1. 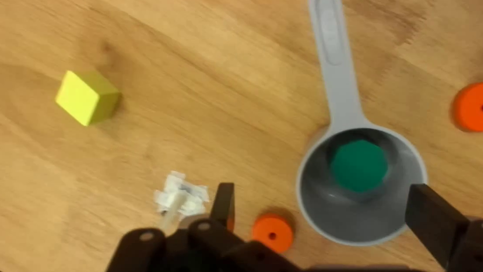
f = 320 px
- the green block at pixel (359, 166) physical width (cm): 4.2
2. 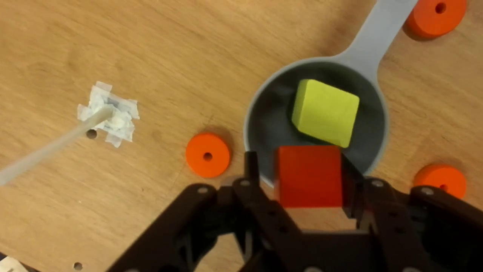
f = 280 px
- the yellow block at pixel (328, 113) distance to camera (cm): 15.9
